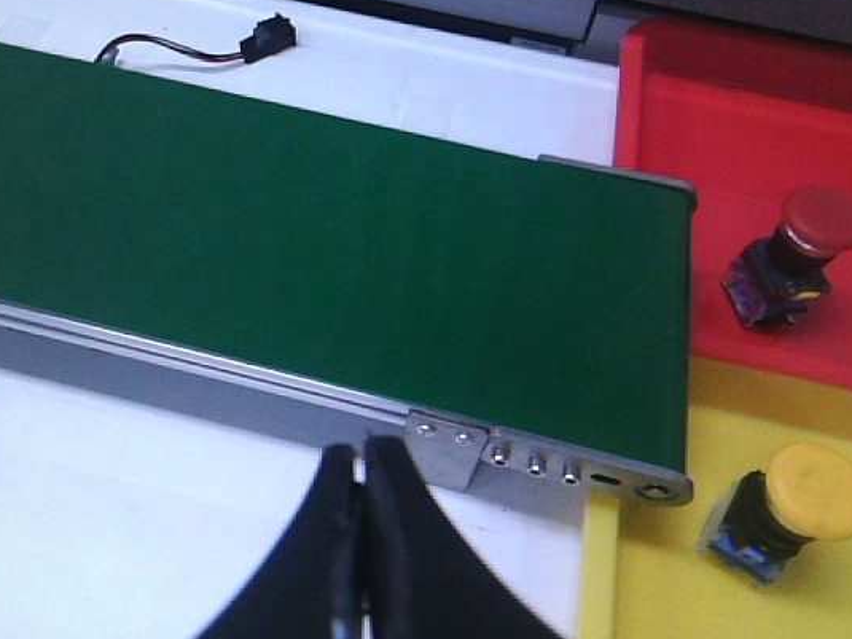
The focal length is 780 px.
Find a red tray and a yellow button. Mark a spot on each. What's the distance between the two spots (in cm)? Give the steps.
Red tray: at (749, 115), depth ~ 52.0 cm
Yellow button: at (819, 497), depth ~ 29.6 cm
Difference in the image plane ~ 21.0 cm
Depth difference = 52.0 - 29.6 = 22.4 cm
Total distance = sqrt(difference in the image plane**2 + depth difference**2) = sqrt(21.0**2 + 22.4**2) = 30.7 cm
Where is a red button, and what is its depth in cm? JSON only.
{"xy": [827, 220], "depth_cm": 36.7}
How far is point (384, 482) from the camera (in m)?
0.098
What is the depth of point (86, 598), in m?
0.337
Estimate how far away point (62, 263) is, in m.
0.347
